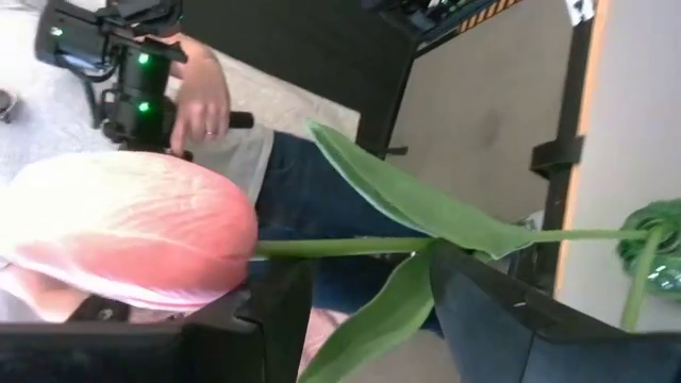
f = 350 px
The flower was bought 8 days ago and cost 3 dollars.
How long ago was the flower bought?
8 days ago
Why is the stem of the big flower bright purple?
The stem isn't purple; it's green.
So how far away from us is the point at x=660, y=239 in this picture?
about 19.1 cm
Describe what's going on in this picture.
A pink and white flower with a green stem and leaves is close to a black gripper, with a seated person in jeans behind it holding a black device with green lights.
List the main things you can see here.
Flower, leaves, black gripper, person, black device with green lights, table
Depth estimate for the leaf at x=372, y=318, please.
about 10.9 cm
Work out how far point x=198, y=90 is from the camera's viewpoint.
about 48.0 cm
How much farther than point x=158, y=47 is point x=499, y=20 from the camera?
about 137.8 cm
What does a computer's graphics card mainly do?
It renders images for the display.
